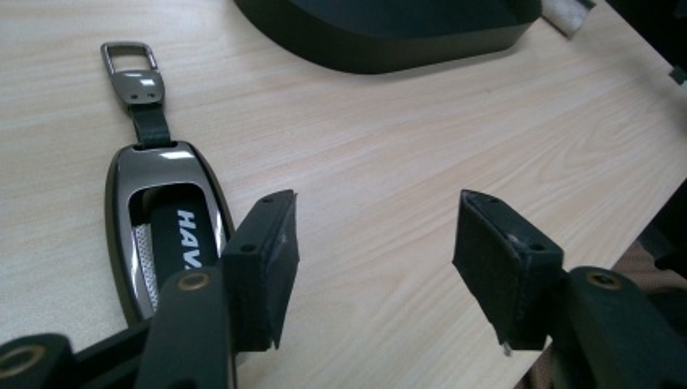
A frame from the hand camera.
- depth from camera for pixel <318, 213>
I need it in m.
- ~0.169m
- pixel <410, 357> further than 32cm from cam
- no
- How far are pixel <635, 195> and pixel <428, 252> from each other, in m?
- ~0.221m
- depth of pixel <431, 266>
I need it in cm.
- ~17.8cm
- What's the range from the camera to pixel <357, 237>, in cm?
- ~17.0cm
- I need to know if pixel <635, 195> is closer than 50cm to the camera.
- yes
